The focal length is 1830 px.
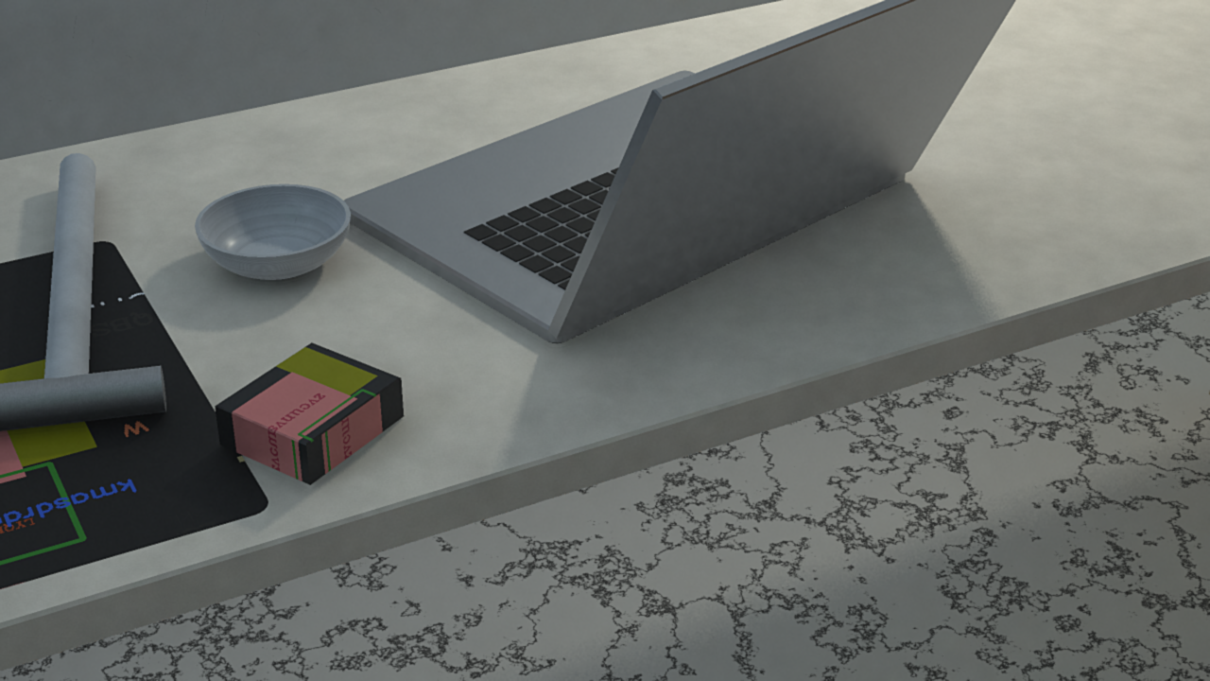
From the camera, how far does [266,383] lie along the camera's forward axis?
1032 mm

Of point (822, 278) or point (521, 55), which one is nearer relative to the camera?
point (822, 278)

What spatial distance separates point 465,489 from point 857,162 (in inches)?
15.19

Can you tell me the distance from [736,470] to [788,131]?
3.292 feet

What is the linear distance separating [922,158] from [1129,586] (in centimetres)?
74.8

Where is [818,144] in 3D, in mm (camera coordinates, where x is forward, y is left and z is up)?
(1150, -134, 123)

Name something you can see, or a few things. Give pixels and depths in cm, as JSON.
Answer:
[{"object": "hammer", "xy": [71, 330], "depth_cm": 108.5}, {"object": "bowl", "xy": [273, 230], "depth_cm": 122.9}]

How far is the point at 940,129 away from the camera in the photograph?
1381 mm

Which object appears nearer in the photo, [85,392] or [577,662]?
[85,392]

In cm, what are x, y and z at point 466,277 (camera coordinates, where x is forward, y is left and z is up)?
(116.6, 8.8, 4.0)

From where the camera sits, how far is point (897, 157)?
1265mm

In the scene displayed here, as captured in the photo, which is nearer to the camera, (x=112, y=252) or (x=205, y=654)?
(x=112, y=252)

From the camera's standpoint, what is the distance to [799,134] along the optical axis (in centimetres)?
111.8

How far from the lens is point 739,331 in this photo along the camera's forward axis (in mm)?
1134

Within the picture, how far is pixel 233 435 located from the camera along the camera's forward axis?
1.016 meters

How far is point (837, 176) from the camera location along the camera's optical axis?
47.87 inches

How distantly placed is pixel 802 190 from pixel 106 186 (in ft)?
1.620

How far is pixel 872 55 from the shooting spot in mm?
1098
